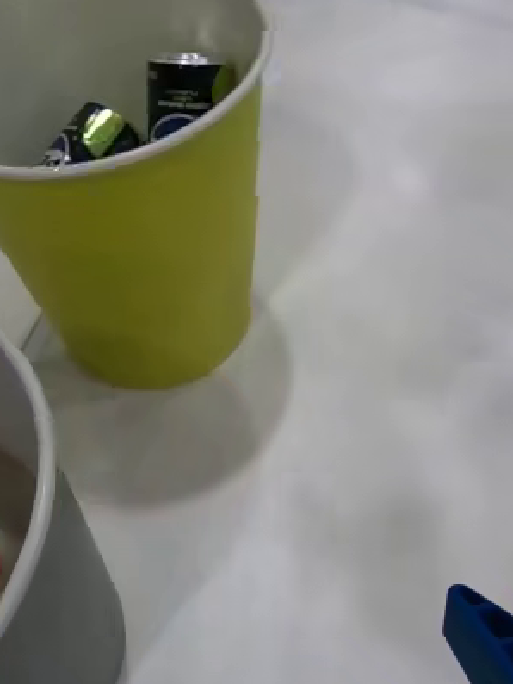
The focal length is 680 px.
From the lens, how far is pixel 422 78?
71.7 centimetres

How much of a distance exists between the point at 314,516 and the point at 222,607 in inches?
3.38

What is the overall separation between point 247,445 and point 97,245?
18.8 cm

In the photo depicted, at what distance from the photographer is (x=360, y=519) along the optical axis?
44.5 centimetres

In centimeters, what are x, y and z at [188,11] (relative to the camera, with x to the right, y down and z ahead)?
(-4.4, -20.8, 45.2)

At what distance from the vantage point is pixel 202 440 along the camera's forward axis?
0.489 meters

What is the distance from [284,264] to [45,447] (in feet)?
1.255

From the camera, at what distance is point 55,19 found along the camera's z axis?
0.457m

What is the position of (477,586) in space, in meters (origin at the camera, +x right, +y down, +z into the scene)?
(0.137, 0.151, 0.415)

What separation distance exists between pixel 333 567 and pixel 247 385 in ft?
0.502

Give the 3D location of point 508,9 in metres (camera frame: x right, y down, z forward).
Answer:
(0.261, -0.343, 0.772)

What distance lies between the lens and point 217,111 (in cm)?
33.8

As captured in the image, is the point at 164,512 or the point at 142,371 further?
the point at 142,371

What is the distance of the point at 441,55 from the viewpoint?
737mm

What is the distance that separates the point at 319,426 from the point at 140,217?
8.26 inches

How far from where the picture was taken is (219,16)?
44.0cm

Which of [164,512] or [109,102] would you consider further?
[109,102]

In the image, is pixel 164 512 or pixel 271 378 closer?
pixel 164 512

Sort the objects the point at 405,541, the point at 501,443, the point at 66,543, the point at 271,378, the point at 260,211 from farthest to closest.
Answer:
the point at 260,211
the point at 271,378
the point at 501,443
the point at 405,541
the point at 66,543

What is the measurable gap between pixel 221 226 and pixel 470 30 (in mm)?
494

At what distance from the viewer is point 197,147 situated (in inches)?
13.48

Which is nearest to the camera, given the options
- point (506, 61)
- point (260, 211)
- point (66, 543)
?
point (66, 543)

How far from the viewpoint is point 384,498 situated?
1.488 feet
